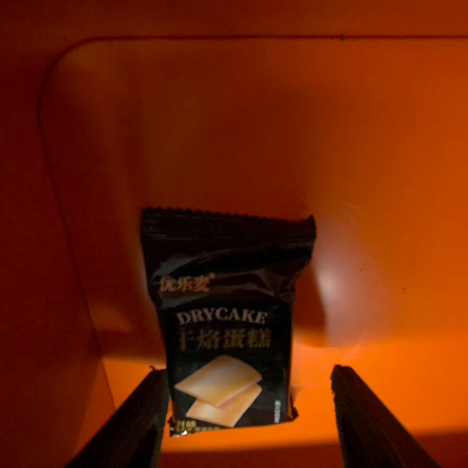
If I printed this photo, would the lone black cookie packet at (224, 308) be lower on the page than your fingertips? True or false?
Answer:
False.
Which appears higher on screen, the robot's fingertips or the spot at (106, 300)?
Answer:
The spot at (106, 300).
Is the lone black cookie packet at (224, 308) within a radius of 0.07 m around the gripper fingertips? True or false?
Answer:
True.
